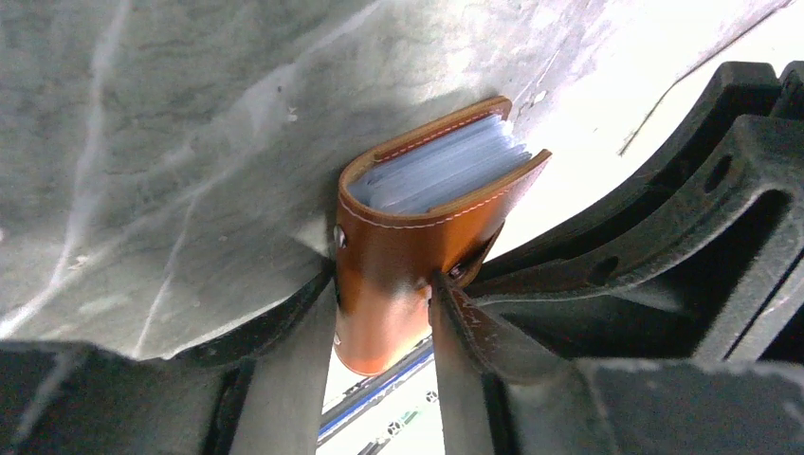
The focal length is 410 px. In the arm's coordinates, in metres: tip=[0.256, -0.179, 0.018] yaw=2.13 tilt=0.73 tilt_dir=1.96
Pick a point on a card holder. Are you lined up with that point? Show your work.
Card holder: pixel (398, 246)
Where the gripper would land, going straight down: (384, 278)
Gap right in the picture ≈ -0.001 m
Gap up in the picture ≈ 0.035 m
Picture right, in the arm's axes = (cos(yaw), sin(yaw)) = (cos(2.13), sin(2.13)) = (-0.531, 0.848)
Picture up, in the arm's axes = (-sin(yaw), cos(yaw)) = (-0.848, -0.531)
Move = gap right × picture right + gap up × picture up = -0.001 × (-0.531, 0.848) + 0.035 × (-0.848, -0.531) = (-0.029, -0.019) m
Target = tip + move = (0.256, -0.179) + (-0.029, -0.019) = (0.227, -0.198) m
Distance to move = √((-0.029)² + (-0.019)²) = 0.035 m
Lined up (within 0.02 m)? 0.035 ≥ 0.02, so no
